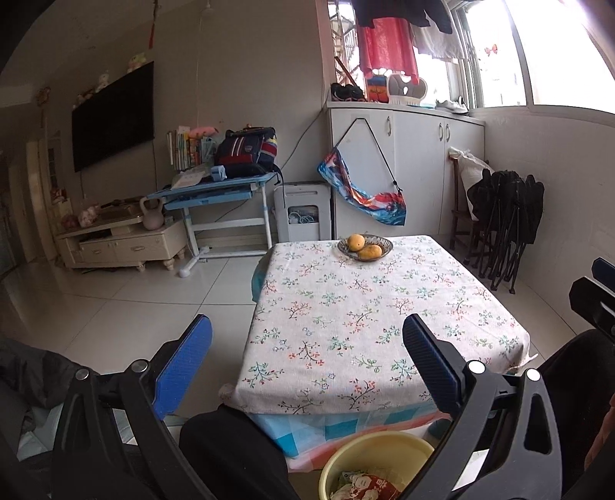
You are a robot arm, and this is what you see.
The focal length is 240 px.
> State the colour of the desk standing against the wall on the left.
The desk is light blue with pale legs.
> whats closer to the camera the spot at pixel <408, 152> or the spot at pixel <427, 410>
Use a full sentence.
Comparing how far the spot at pixel <408, 152> and the spot at pixel <427, 410> are from the camera, the nearer is the spot at pixel <427, 410>.
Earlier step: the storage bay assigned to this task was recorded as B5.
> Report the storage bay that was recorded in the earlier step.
The recorded storage bay was B5.
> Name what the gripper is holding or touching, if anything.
Nothing visible
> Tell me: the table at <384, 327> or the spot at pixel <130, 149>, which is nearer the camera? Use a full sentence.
Out of the table at <384, 327> and the spot at pixel <130, 149>, closest to the camera is the table at <384, 327>.
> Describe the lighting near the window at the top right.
Bright, overexposed daylight
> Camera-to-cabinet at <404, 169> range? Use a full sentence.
The camera sees the cabinet at <404, 169> at a depth of 1.39 meters.
